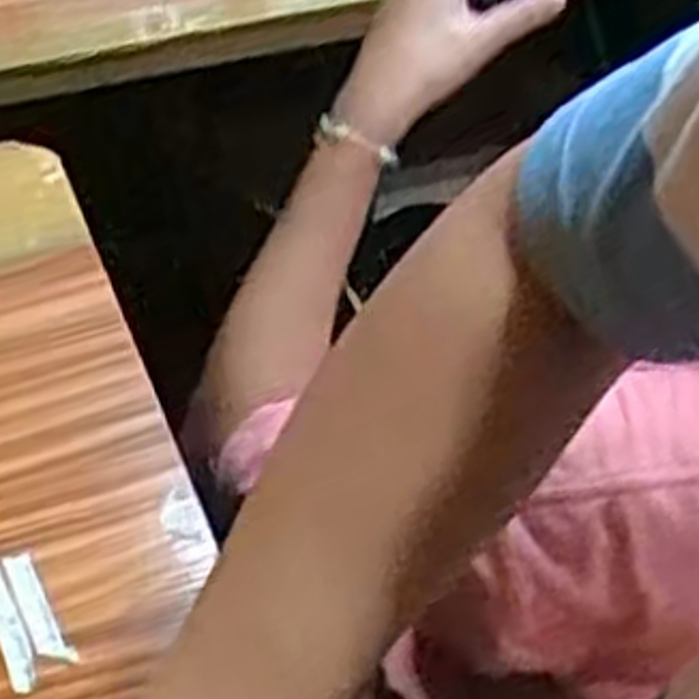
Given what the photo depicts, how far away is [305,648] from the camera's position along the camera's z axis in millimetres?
496

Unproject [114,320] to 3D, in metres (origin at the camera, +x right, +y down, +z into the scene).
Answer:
(-0.125, -0.015, 0.767)

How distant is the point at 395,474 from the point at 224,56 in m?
0.539

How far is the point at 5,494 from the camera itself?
69.3cm

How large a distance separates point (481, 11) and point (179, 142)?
0.268m

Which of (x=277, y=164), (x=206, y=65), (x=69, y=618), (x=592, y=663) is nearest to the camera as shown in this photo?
(x=69, y=618)

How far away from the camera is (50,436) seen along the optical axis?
0.718m

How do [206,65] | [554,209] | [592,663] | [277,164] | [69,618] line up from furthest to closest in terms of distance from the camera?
[277,164] → [206,65] → [592,663] → [69,618] → [554,209]

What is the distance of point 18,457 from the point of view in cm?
70.9

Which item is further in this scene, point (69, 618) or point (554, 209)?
point (69, 618)

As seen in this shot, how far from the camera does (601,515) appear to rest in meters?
0.678

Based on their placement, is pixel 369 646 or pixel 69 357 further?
pixel 69 357

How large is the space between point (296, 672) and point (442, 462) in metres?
0.087

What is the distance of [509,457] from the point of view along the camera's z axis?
1.635 feet

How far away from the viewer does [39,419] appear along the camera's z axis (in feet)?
2.372

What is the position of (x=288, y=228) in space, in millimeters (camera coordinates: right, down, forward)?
(-35, -69, 827)

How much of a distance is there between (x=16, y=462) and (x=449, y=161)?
51.1cm

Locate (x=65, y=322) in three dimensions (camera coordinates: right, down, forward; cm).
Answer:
(-15.1, -1.4, 76.7)

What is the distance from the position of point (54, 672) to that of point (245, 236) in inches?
20.29

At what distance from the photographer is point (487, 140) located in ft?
3.576

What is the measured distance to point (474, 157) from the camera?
1.112 m

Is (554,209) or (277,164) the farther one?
(277,164)

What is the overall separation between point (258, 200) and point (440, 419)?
0.615 meters
